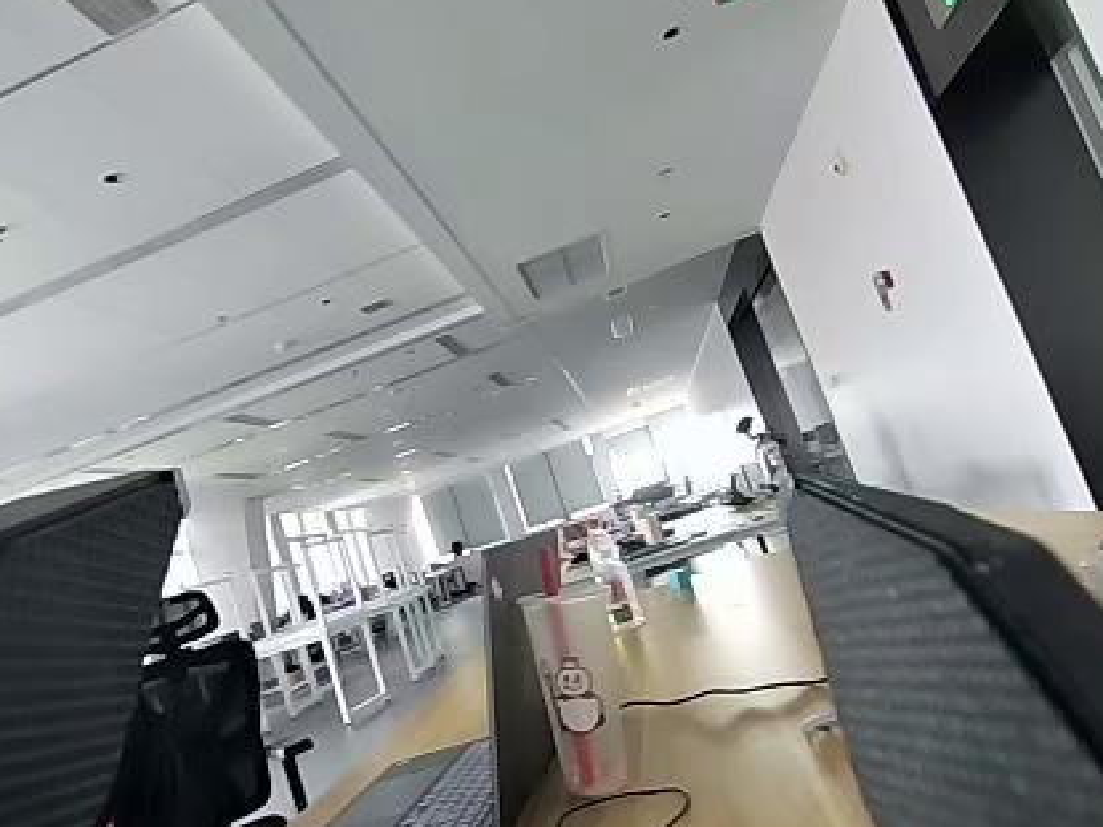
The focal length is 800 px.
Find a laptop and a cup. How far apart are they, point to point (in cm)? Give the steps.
Laptop: at (450, 804), depth ≈ 77.1 cm
Cup: at (572, 644), depth ≈ 70.9 cm
Offset across the image ≈ 20.1 cm
Depth offset = 77.1 − 70.9 = 6.2 cm
Distance = √(offset across the image² + depth offset²) = √(20.1² + 6.2²) = 21.0 cm
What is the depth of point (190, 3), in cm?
213.8
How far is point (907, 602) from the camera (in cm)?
7.1
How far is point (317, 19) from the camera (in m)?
2.234
